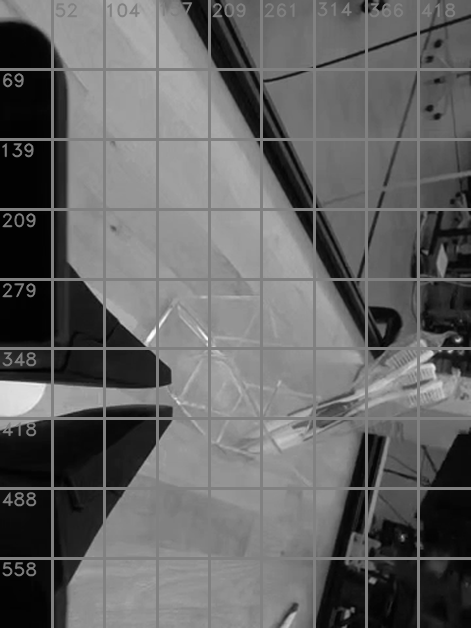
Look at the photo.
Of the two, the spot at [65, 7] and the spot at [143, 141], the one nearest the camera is the spot at [65, 7].
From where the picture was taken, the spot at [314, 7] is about 235.5 cm away.
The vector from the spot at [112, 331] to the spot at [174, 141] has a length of 26.8 cm.
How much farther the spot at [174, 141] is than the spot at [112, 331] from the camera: 23.7 cm.
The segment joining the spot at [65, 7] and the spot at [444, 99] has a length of 529.6 cm.
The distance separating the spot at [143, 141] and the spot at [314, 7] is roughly 259.1 cm.
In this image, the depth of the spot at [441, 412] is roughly 56.3 cm.
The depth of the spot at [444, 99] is 457.7 cm.
